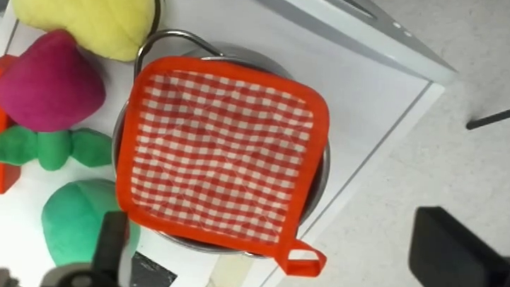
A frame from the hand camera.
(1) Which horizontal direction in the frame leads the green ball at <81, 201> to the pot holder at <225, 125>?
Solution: Right.
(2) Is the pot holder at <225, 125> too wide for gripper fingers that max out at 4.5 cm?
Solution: Yes.
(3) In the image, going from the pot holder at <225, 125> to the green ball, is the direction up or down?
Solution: Down.
